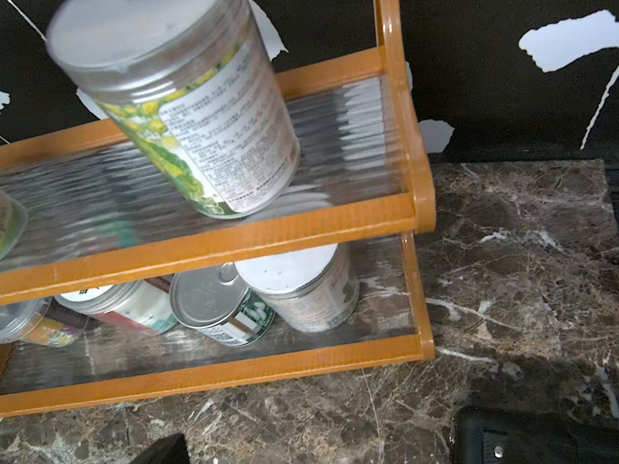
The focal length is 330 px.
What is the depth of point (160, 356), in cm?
34.7
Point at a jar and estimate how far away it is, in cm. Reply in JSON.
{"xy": [151, 36], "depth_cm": 12.4}
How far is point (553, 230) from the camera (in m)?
0.33
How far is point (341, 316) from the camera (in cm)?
29.7
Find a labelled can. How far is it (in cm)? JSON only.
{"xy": [216, 304], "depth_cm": 27.3}
